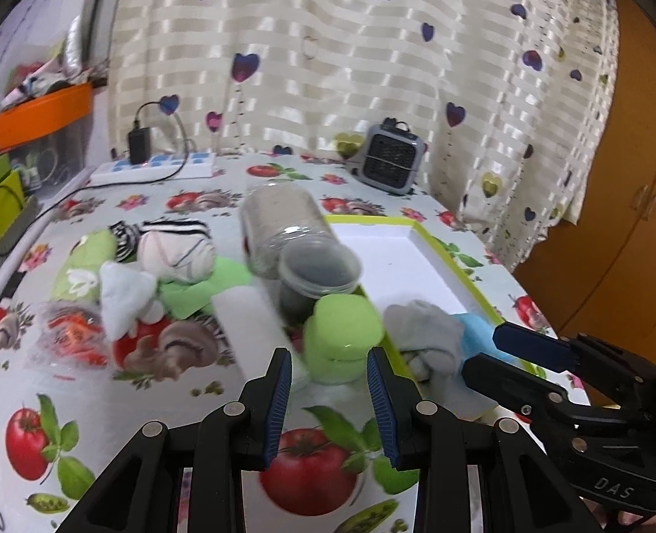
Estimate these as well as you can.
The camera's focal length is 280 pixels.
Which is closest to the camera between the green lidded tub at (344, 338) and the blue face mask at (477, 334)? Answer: The green lidded tub.
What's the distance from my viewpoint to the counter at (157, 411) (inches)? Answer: 6.1in.
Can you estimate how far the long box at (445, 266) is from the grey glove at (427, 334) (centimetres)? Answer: 16.8cm.
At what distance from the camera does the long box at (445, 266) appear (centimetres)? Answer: 34.7cm.
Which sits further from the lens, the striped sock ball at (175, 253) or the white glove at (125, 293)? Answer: The striped sock ball.
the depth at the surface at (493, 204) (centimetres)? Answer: 73.3cm.
